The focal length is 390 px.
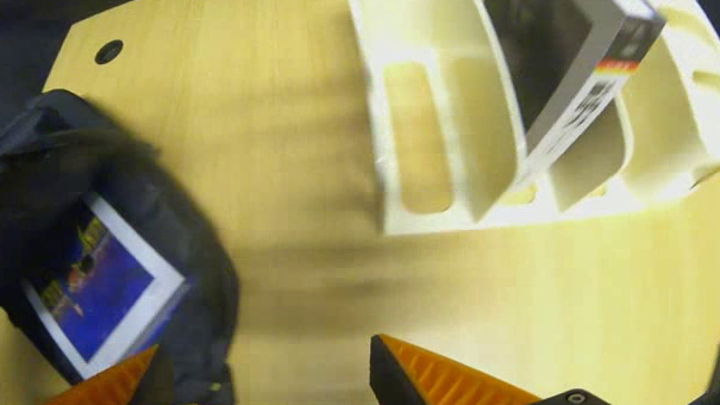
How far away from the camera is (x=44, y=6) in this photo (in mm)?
392

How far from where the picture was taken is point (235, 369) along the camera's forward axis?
0.317m

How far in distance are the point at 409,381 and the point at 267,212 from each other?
0.898ft

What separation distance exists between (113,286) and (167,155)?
18.1 cm

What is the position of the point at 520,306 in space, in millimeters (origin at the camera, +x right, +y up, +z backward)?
(156, -107, -322)

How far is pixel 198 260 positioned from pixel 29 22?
2.040ft

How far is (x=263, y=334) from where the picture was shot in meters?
0.327

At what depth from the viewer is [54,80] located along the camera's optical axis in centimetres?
44.9

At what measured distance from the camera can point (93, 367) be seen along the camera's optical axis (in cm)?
26.7

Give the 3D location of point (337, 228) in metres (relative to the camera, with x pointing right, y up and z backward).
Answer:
(-0.020, -0.027, -0.353)

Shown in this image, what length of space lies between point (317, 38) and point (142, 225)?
0.313 meters

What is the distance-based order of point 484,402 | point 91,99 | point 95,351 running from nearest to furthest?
point 484,402 → point 95,351 → point 91,99

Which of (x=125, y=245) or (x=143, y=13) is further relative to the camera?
(x=143, y=13)

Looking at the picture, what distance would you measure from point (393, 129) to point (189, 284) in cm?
25.0

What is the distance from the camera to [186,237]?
308 millimetres

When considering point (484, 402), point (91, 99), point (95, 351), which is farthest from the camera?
point (91, 99)

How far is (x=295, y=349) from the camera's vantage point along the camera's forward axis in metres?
0.322

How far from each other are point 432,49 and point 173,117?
0.315 m

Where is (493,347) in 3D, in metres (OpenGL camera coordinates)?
(0.133, -0.148, -0.317)

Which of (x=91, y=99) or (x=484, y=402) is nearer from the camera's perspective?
(x=484, y=402)

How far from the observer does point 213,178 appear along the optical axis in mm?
372

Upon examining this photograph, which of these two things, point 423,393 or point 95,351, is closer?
point 423,393

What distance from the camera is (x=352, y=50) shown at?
0.409 metres
